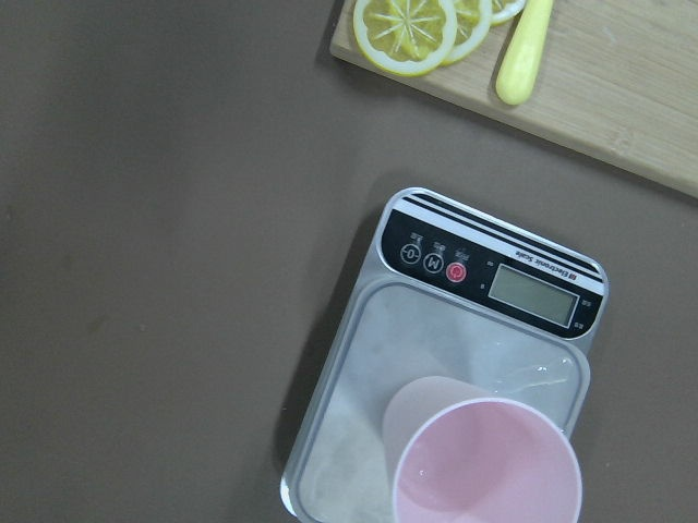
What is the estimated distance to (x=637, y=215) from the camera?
0.333 meters

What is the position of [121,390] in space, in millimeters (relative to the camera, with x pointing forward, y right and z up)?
(299, -134, -75)

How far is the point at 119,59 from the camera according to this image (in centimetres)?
29.4

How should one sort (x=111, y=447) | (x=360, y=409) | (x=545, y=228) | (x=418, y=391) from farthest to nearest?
(x=545, y=228) > (x=111, y=447) > (x=360, y=409) > (x=418, y=391)

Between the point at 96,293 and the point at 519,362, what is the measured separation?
0.247 meters

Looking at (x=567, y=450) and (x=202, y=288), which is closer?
(x=567, y=450)

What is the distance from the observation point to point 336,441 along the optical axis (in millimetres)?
276

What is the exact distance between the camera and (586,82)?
0.309 meters

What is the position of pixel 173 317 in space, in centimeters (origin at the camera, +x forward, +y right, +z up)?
(30.2, -10.4, -3.2)

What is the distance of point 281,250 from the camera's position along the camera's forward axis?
1.009ft

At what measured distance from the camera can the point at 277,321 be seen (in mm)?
308

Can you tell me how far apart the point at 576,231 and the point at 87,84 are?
1.022 ft

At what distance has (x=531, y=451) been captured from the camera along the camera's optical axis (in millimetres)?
228

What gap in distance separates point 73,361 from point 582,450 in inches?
12.73

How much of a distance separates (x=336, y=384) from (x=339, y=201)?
0.360 feet

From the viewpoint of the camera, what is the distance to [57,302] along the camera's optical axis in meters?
0.294

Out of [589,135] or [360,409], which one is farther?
[589,135]

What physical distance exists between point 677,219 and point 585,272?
0.289 feet

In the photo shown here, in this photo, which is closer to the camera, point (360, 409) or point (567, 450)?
point (567, 450)

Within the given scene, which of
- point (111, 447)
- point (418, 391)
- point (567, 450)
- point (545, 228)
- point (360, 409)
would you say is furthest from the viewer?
point (545, 228)

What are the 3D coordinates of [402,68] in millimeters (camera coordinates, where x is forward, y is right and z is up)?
(289, 30, 112)

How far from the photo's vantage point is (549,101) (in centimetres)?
30.7

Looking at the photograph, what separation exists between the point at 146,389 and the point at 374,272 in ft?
0.498
